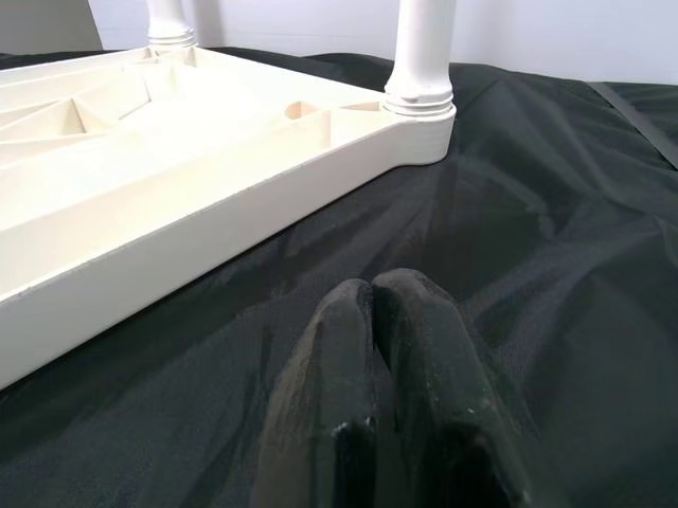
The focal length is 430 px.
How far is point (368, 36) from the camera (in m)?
0.43
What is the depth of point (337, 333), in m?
0.07
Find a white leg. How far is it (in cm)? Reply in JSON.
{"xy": [171, 32], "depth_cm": 41.4}
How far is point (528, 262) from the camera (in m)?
0.18
